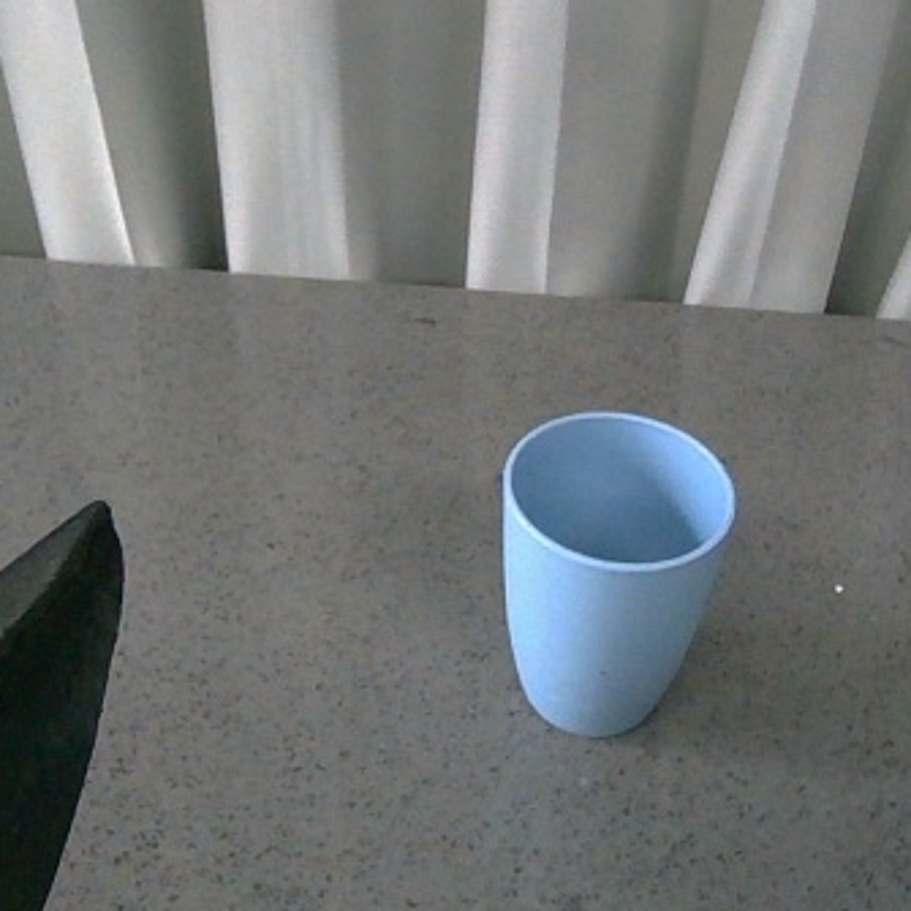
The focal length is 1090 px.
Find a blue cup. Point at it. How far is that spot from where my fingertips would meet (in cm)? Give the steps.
Where the fingertips would meet: pixel (556, 543), depth ≈ 10.2 cm
Blue cup: pixel (613, 569), depth ≈ 33.5 cm
Forward = object depth - fingertip depth = 33.5 - 10.2 = 23.3 cm
Right of the fingertips ≈ 3.8 cm
Down from the fingertips ≈ 5.7 cm
Total distance = √(forward² + right² + down²) = √(23.3² + 3.8² + 5.7²) = 24.3 cm
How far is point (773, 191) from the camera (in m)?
0.60
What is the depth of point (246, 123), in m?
0.62
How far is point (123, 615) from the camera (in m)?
0.45
